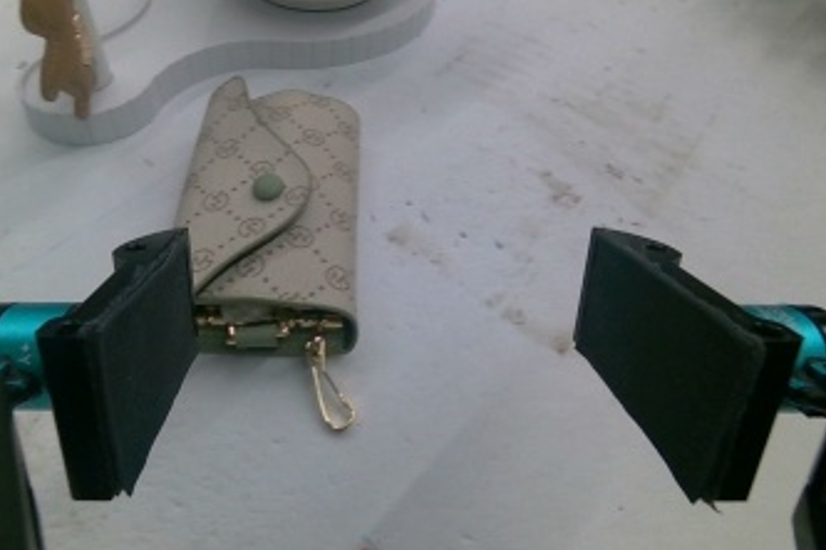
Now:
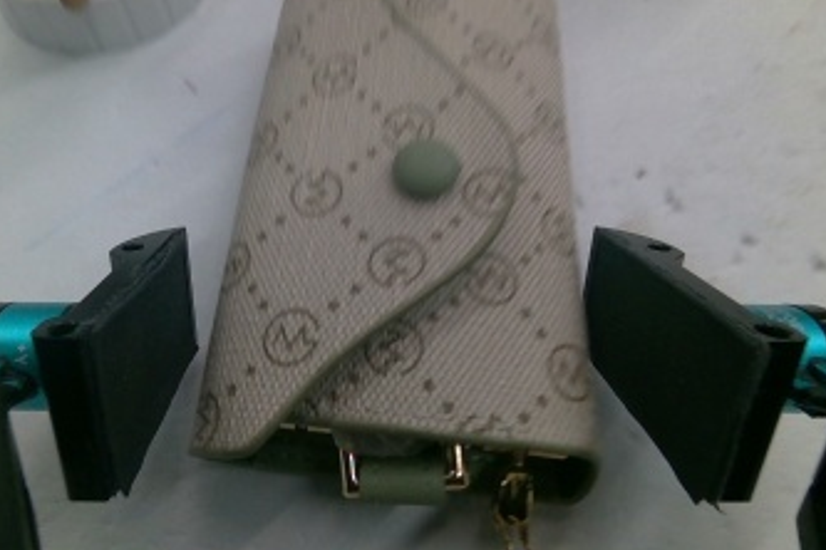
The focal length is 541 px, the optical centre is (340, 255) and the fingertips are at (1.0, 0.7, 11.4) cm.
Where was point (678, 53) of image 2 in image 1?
[436, 141]
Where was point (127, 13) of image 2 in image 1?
[111, 121]
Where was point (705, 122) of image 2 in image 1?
[447, 177]
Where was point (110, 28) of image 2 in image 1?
[100, 130]
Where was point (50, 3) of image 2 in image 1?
[67, 115]
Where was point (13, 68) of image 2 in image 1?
[37, 154]
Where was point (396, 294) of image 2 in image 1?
[250, 239]
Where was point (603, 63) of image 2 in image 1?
[394, 146]
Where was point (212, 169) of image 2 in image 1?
[160, 206]
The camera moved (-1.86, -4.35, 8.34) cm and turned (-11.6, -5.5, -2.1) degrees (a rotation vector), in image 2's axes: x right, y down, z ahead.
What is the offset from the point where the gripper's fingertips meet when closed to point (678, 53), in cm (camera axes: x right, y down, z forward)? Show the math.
In image 1: (436, 141)
Lens distortion: small
Corrected for the turn = (436, 141) rotated by (11.6, 5.5, 2.1) degrees = (506, 21)
Parallax in x = 506 - 678 = -172 px
Pixels from centre = 506 - 340 = 166 px
Depth = (focal length * move right - pixels from centre * move ahead) / parallax = (541 * (-1.86) - 166 * 8.34) / (-172) = (-1006.26 - 1384.44) / (-172) = -2390.7 / (-172) = 13.9 cm
Right of the camera ≈ 8.8 cm
Down from the camera ≈ -5.3 cm
Offset = (right, down, depth) - fingertips = (8.8, -5.3, 13.9) - (1.0, 0.7, 11.4) = (7.8, -6.0, 2.5) cm
If I closed now, would that point be between the fingertips? no
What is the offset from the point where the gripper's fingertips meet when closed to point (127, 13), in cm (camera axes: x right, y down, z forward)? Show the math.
In image 1: (111, 121)
Lens distortion: small
Corrected for the turn = (111, 121) rotated by (11.6, 5.5, 2.1) degrees = (163, -4)
Parallax in x = 163 - 127 = 36 px
Pixels from centre = 163 - 340 = -177 px
Depth = (focal length * move right - pixels from centre * move ahead) / parallax = (541 * (-1.86) - (-177) * 8.34) / 36 = (-1006.26 - (-1476.18)) / 36 = 469.92 / 36 = 13.1 cm
Right of the camera = (x - centre x) * depth / focal length = (127 - 340) * 13.1 / 541 = -5.2 cm
Down from the camera = (y - centre y) * depth / focal length = (13 - 255) * 13.1 / 541 = -5.9 cm
Offset = (right, down, depth) - fingertips = (-5.2, -5.9, 13.1) - (1.0, 0.7, 11.4) = (-6.2, -6.6, 1.7) cm
If I closed now, would that point be between the fingertips? no
